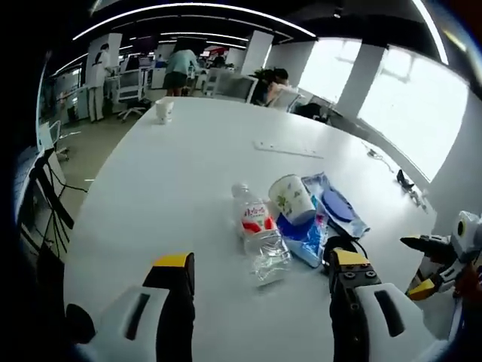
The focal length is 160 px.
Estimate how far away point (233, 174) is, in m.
0.368
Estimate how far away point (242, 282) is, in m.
0.198
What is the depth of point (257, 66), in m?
4.262
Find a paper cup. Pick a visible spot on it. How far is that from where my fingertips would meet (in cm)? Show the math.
Where the fingertips would meet: at (253, 247), depth ≈ 12.4 cm
Paper cup: at (288, 194), depth ≈ 27.7 cm
Forward = object depth - fingertip depth = 27.7 - 12.4 = 15.3 cm
Right of the fingertips ≈ 5.9 cm
Down from the fingertips ≈ -3.6 cm
Total distance = √(forward² + right² + down²) = √(15.3² + 5.9² + (-3.6)²) = 16.8 cm
